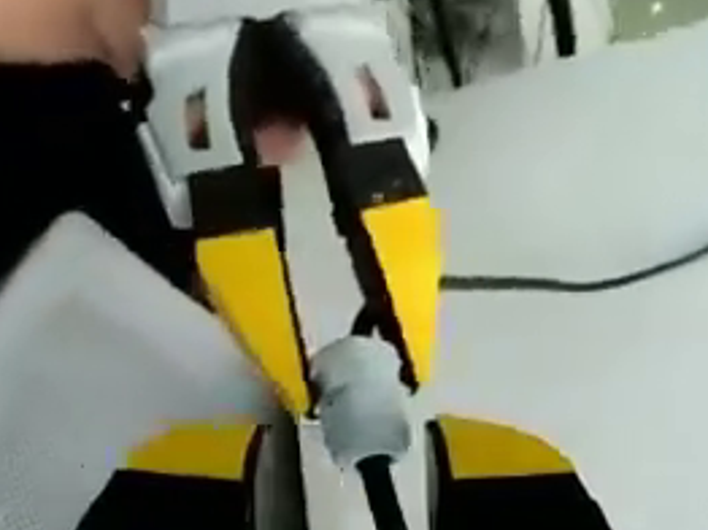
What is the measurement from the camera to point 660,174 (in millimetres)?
435

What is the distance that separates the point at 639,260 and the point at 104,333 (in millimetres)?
364

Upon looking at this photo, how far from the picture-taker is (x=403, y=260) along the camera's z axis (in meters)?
0.15

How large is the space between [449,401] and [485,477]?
0.27m

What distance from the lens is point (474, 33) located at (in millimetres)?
2215

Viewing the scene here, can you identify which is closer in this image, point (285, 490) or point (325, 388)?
point (325, 388)

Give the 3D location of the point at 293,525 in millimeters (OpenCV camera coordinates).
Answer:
(-35, 163, 327)

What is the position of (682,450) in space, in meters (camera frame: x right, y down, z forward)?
(0.179, 0.111, 0.270)

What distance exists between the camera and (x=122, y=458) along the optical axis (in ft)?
1.00

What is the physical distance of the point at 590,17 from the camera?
1.90 meters

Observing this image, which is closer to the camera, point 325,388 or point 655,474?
point 325,388

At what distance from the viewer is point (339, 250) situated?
483 millimetres

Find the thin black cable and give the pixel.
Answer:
(390,525)

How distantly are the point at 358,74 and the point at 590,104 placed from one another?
457 mm

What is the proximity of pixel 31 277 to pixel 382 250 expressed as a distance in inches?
9.64

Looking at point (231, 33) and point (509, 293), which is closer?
point (231, 33)

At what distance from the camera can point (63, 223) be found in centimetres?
32.8

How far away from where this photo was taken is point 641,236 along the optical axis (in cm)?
39.3
